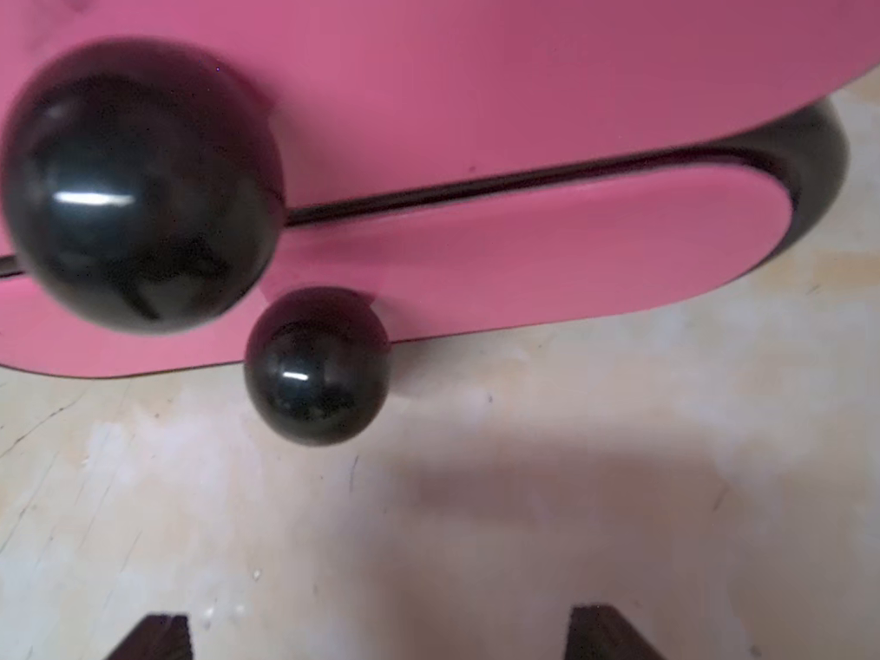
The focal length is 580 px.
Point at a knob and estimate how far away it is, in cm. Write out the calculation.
Location: (141, 187)
Opposite edges: (9, 232), (269, 145)
Apparent span = √((269 − 9)² + (232 − 145)²) = 274 px
Physical span ≈ 3.0 cm
Distance = focal length × physical span / apparent span = 580 × 3.0 / 274 = 6.4 cm
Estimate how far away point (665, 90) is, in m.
0.078
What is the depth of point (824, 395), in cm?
13.2
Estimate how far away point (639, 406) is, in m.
0.139
